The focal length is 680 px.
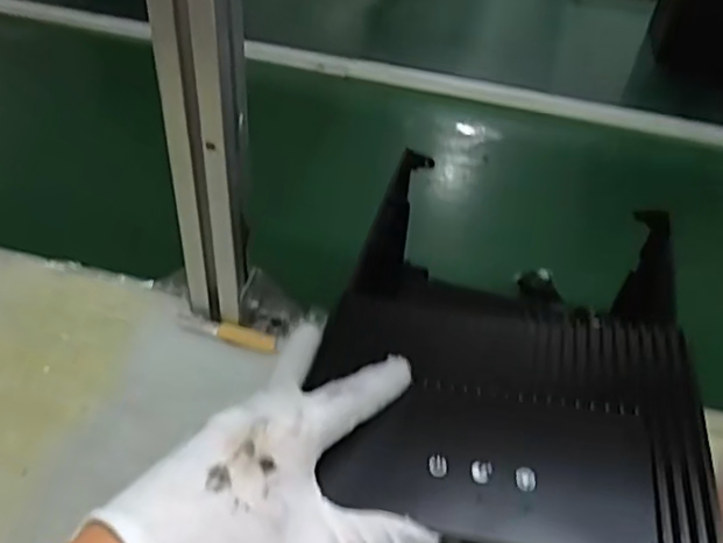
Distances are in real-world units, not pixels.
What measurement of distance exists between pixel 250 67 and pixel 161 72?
44.3 centimetres

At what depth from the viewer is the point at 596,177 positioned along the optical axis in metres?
0.832

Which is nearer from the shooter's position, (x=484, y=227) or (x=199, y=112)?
(x=199, y=112)

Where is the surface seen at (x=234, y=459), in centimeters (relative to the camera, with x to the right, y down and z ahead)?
(-4.9, 7.3, 26.7)

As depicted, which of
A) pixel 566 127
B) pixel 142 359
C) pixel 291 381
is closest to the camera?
pixel 291 381

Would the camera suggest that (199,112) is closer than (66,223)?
Yes

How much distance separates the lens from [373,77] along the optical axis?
35.12 inches

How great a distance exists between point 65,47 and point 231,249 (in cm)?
106.6

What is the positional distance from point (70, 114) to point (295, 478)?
134.0 cm

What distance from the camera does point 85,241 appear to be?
4.899 ft

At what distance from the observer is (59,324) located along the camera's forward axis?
21.20 inches

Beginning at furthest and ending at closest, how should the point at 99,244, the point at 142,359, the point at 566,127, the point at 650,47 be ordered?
the point at 99,244 → the point at 650,47 → the point at 566,127 → the point at 142,359

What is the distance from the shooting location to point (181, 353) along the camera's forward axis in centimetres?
52.9

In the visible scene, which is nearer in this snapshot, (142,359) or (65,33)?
(142,359)

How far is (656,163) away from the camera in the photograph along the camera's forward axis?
843mm

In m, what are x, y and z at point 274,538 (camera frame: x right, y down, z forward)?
(-0.033, 0.100, 0.256)

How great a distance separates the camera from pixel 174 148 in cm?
43.6

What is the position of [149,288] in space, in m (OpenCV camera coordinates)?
(-0.174, 0.014, 0.561)

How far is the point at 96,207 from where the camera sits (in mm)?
1516

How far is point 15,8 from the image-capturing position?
4.217 feet

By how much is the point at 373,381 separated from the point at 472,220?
55.7 cm

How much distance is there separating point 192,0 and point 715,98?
871mm

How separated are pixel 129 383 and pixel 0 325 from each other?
0.126m
